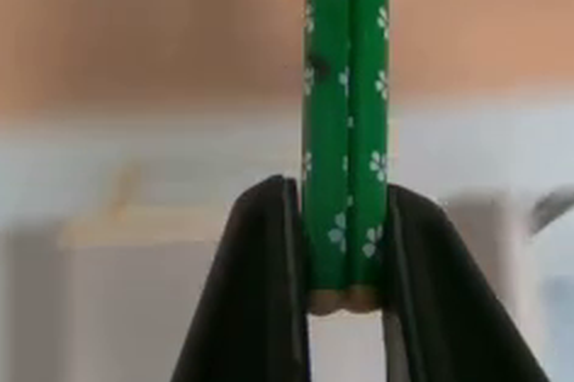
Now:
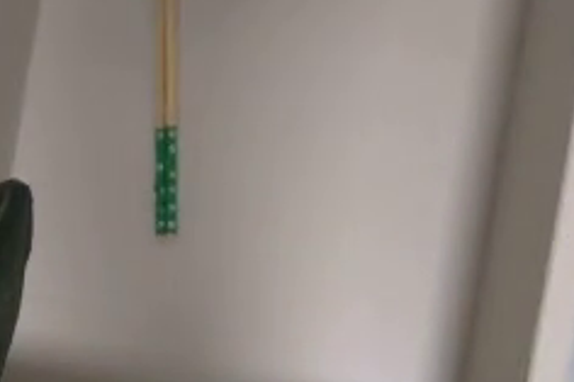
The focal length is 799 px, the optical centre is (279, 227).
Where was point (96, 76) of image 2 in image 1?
out of view
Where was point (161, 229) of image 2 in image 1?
out of view
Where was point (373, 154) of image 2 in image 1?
out of view
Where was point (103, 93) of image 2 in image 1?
out of view
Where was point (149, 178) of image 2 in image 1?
out of view
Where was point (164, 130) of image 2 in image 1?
out of view
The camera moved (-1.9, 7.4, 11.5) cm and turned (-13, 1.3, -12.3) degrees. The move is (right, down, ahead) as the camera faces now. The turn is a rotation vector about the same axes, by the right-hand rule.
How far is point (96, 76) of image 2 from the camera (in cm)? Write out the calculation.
Same point in image 1: out of view, so can't triangulate
Estimated depth ≈ 53.1 cm
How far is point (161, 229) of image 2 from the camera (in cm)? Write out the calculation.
Same point in image 1: out of view, so can't triangulate
Estimated depth ≈ 53.9 cm
